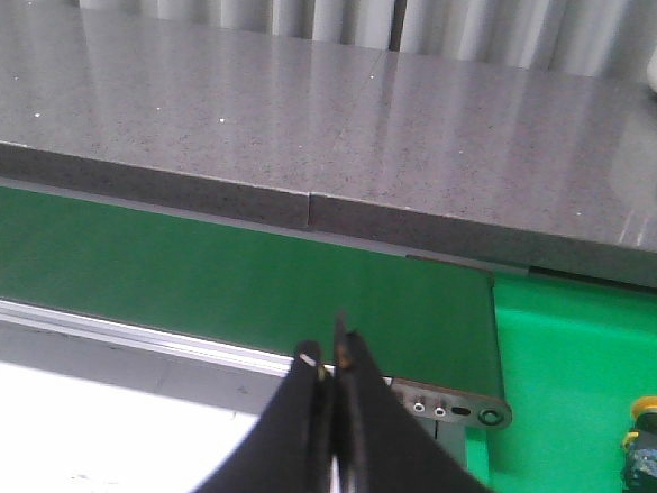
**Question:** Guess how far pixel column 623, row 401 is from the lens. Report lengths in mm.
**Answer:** About 479 mm

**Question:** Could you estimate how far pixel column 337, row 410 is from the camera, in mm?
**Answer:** About 97 mm

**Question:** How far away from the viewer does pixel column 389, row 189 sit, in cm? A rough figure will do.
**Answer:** About 56 cm

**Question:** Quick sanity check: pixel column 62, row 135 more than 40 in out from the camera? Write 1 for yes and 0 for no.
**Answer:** 0

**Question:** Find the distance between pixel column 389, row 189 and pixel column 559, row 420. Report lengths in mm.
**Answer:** About 258 mm

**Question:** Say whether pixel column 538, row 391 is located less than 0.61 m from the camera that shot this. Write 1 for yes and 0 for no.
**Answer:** 1

